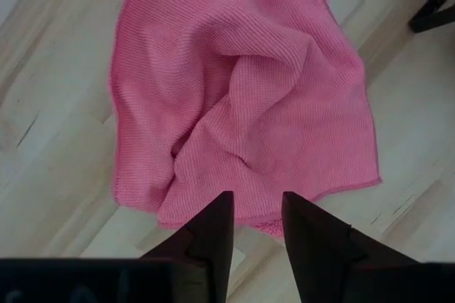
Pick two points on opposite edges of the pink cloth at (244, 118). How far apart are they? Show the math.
Physical size ≈ 20.0 cm
Endpoints: (117, 118), (372, 118)
Size in pixels = 372 − 117 = 255 px
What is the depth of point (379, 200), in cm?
25.6
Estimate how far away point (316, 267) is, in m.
0.074
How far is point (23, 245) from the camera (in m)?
0.226
